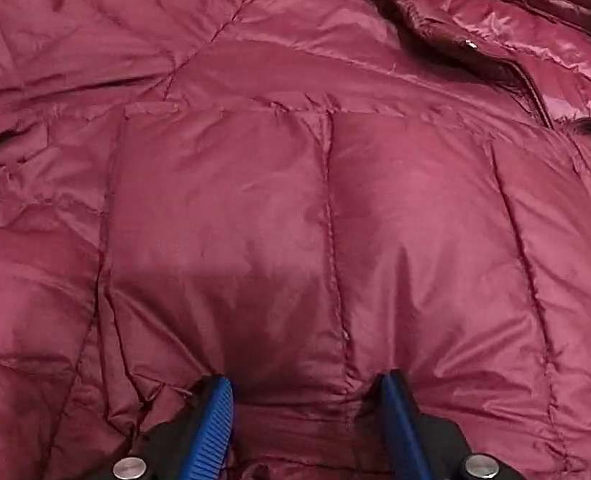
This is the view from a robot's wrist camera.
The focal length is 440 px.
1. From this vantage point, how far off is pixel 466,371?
I'd estimate 4.4 inches.
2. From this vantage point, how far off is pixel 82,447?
I'd estimate 4.0 inches.
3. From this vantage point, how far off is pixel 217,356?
I'd estimate 4.6 inches.
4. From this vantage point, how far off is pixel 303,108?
I'd estimate 6.2 inches.
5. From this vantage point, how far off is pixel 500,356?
I'd estimate 4.4 inches.
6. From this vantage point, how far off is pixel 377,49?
I'd estimate 8.4 inches.
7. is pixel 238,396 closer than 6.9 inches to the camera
Yes
